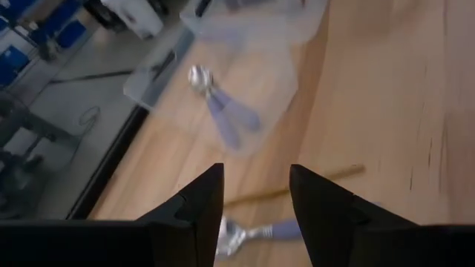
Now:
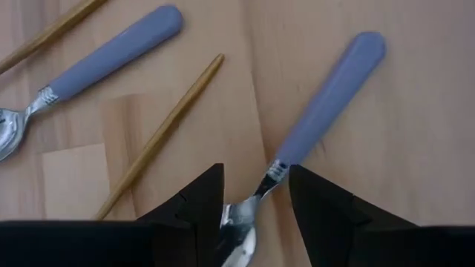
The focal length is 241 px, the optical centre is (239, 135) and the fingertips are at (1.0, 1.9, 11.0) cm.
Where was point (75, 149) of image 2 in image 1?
out of view
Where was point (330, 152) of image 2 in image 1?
out of view
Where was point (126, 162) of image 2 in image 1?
out of view
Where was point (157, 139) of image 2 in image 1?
out of view
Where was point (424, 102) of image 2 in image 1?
out of view
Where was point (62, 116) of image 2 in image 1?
[267, 247]
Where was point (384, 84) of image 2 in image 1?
out of view
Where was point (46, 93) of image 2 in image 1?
[267, 229]
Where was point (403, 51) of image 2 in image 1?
out of view
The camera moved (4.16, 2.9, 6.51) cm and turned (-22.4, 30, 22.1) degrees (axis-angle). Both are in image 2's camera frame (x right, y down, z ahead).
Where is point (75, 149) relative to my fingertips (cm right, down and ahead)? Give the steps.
In image 1: out of view, so can't triangulate
Depth ≈ 14.5 cm
Right of the camera = (x - centre x) · depth / focal length = (75 - 239) · 14.5 / 241 = -9.9 cm
Down from the camera = (y - centre y) · depth / focal length = (149 - 135) · 14.5 / 241 = 0.8 cm
From the fingertips = (right, down, depth) - fingertips = (-9.9, 0.8, 14.5) - (1.0, 1.9, 11.0) = (-10.9, -1.1, 3.5) cm
Would closing now pinch that exact spot? no
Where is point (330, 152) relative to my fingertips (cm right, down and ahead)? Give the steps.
In image 1: out of view, so can't triangulate
Depth ≈ 13.2 cm
Right of the camera = (x - centre x) · depth / focal length = (330 - 239) · 13.2 / 241 = 5.0 cm
Down from the camera = (y - centre y) · depth / focal length = (152 - 135) · 13.2 / 241 = 0.9 cm
From the fingertips = (right, down, depth) - fingertips = (5.0, 0.9, 13.2) - (1.0, 1.9, 11.0) = (4.0, -1.0, 2.2) cm
Would closing now pinch that exact spot? no
